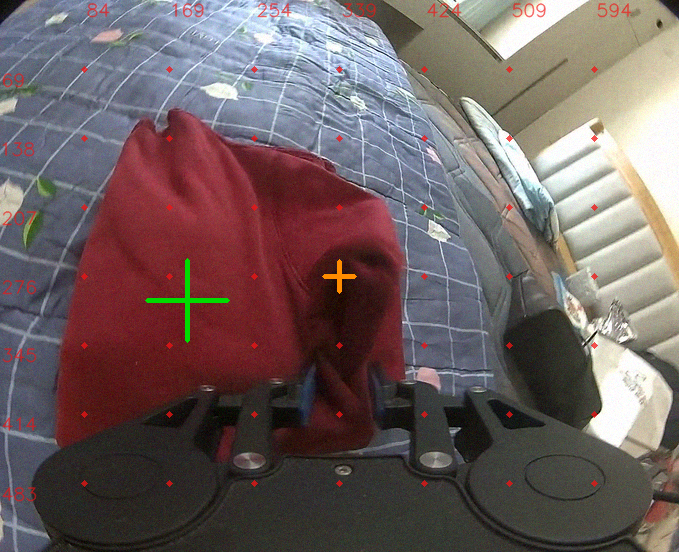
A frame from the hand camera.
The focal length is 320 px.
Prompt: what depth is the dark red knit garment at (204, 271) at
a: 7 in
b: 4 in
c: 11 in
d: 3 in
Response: a

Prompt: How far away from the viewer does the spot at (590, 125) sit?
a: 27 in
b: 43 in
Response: b

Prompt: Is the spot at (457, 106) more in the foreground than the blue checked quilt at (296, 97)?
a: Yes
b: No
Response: b

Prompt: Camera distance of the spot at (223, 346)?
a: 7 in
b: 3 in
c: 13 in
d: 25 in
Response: a

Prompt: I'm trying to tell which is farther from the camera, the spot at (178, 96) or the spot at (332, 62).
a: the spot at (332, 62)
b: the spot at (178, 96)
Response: a

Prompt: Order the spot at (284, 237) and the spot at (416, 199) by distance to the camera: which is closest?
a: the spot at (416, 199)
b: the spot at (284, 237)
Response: b

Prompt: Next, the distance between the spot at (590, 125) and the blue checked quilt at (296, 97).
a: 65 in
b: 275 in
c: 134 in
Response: a

